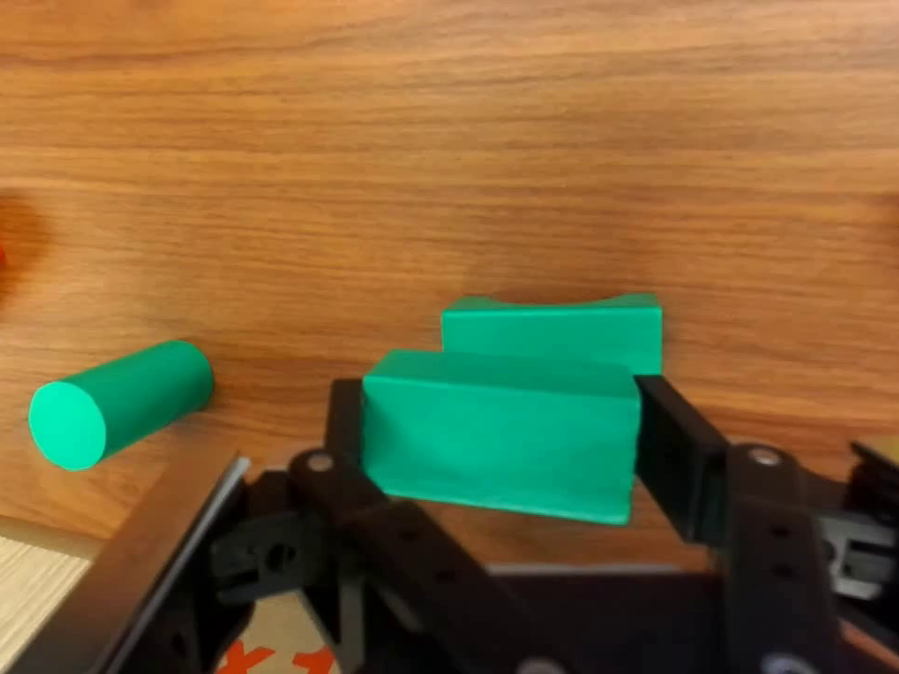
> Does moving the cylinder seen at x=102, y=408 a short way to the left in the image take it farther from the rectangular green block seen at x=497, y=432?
Yes.
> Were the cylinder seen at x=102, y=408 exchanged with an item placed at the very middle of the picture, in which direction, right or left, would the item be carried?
Left.
